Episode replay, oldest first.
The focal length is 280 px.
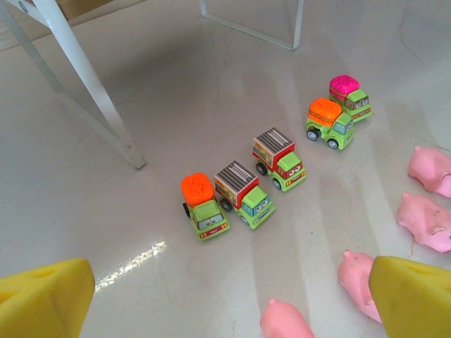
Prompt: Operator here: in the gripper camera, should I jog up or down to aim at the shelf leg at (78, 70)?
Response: up

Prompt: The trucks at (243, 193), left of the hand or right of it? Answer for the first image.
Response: right

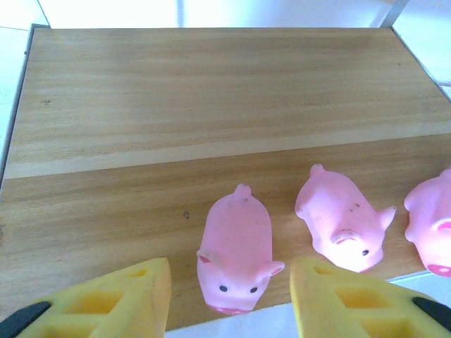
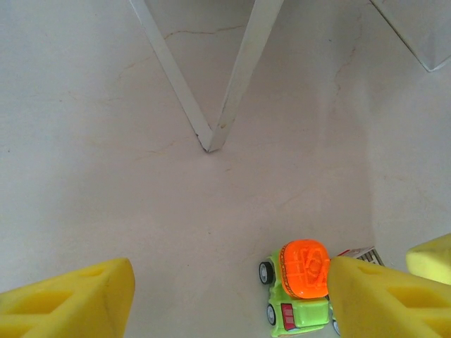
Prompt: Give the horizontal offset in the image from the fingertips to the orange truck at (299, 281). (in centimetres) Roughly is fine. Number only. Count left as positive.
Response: -4

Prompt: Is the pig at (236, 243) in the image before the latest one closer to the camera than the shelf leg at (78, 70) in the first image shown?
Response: Yes

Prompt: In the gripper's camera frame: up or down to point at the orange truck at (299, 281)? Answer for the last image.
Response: down

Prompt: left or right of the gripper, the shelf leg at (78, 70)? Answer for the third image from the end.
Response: left

